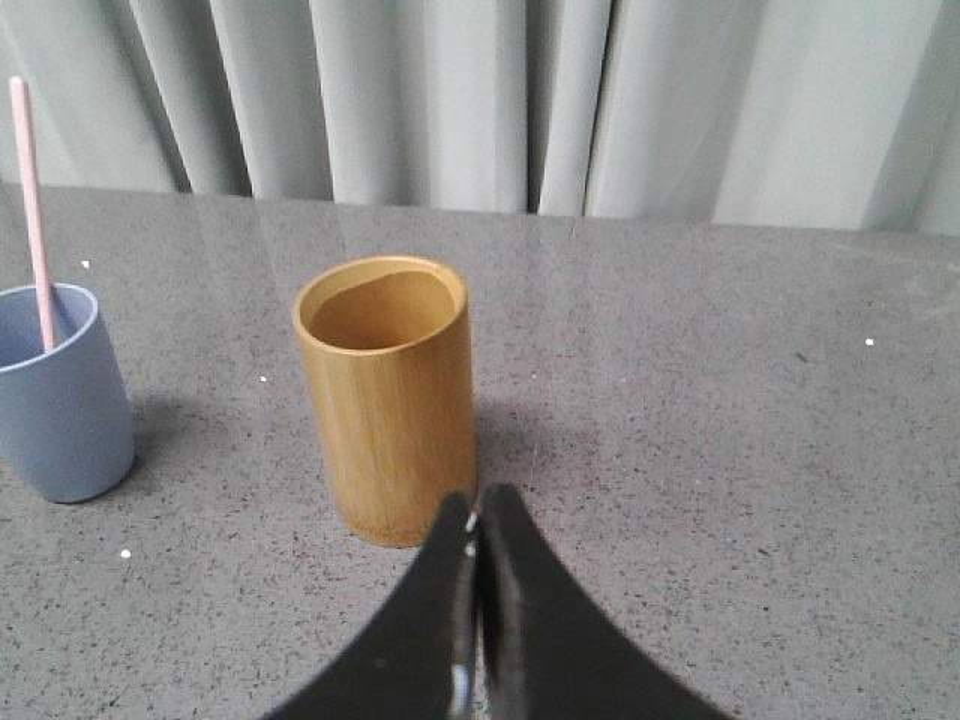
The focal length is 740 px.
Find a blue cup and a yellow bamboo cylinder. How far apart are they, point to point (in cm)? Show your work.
Blue cup: at (65, 408), depth ≈ 37.0 cm
Yellow bamboo cylinder: at (381, 323), depth ≈ 38.4 cm
Difference across the image ≈ 16.1 cm
Depth difference = 38.4 − 37.0 = 1.4 cm
Total distance = √(difference across the image² + depth difference²) = √(16.1² + 1.4²) = 16.2 cm
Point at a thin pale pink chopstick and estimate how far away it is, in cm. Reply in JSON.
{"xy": [24, 171], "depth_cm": 37.7}
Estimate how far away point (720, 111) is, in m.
0.632
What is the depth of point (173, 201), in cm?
72.0
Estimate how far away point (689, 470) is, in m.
0.421
